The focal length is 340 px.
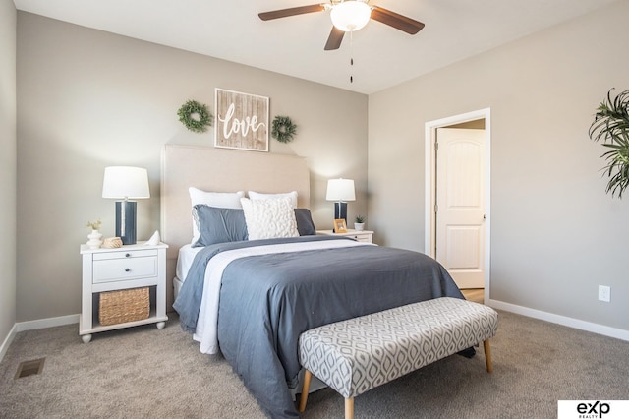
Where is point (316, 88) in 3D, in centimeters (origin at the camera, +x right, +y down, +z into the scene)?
(3, -161, 446)

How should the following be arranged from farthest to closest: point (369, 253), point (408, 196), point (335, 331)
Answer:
point (408, 196), point (369, 253), point (335, 331)

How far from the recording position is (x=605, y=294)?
276cm

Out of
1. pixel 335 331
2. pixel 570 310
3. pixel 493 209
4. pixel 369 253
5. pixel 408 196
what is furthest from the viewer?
pixel 408 196

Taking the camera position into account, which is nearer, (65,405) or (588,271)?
(65,405)

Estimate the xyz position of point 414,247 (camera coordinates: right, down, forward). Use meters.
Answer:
(1.29, 0.49, 4.35)

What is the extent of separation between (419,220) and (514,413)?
2.75 metres

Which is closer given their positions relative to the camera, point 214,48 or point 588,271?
point 588,271

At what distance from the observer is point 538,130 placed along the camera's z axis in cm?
316

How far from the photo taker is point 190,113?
352 centimetres

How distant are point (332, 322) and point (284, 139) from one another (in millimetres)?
2793

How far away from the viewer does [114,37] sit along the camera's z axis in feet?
10.4

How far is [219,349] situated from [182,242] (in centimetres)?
141

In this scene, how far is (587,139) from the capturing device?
2.85 m

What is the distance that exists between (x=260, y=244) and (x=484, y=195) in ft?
10.4

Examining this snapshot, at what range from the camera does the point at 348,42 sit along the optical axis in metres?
3.34

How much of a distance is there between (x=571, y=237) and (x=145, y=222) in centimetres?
393

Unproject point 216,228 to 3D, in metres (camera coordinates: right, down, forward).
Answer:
(-0.87, 0.17, 3.00)

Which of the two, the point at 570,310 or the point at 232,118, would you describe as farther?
the point at 232,118

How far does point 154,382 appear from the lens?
2.02 metres

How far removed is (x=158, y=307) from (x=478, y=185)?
3.93m

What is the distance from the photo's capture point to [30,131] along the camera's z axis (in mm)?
2834

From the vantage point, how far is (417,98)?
430 cm
